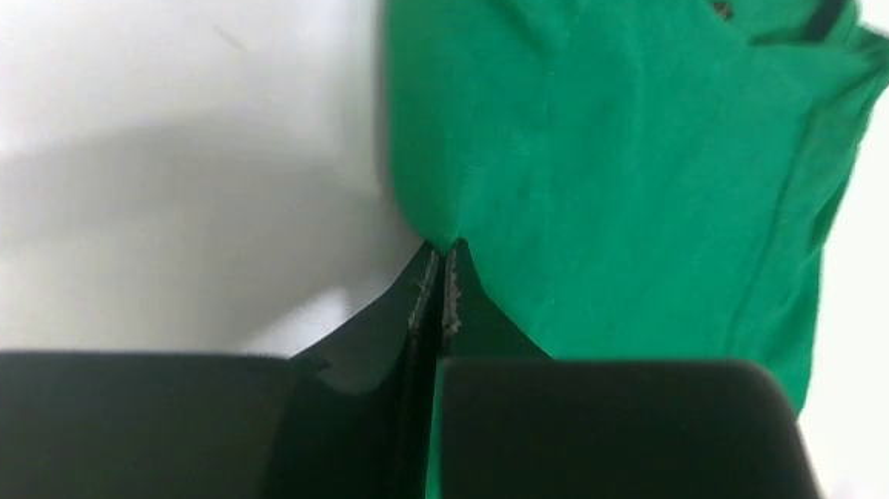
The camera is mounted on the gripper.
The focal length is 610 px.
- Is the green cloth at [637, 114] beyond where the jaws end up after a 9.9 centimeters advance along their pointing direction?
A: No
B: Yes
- A
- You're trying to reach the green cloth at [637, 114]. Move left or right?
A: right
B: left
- A
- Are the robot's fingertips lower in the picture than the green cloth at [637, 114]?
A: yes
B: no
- A
